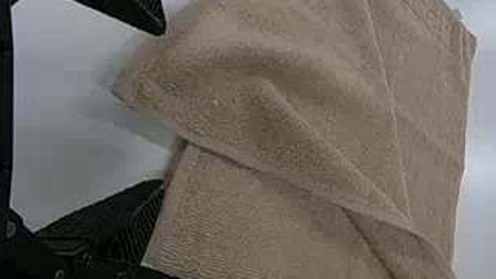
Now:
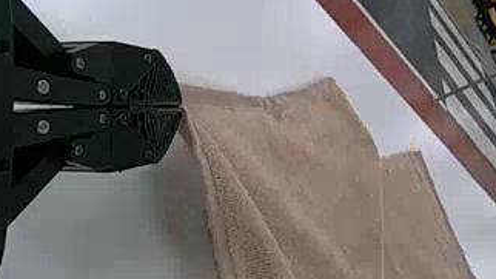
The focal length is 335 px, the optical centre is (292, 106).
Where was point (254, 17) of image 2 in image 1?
out of view
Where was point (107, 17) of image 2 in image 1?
out of view
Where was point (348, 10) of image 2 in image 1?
out of view
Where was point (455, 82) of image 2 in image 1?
out of view
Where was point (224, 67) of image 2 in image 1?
out of view
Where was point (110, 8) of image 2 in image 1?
out of view
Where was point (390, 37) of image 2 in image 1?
out of view
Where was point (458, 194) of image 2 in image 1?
out of view
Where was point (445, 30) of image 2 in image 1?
out of view
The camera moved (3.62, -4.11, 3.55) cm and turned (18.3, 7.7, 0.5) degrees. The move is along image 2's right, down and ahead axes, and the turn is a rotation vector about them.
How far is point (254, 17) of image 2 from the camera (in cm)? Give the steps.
In image 1: out of view, so can't triangulate
Estimated depth ~ 40.0 cm
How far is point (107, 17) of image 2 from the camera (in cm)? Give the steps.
In image 1: out of view, so can't triangulate
Estimated depth ~ 25.9 cm
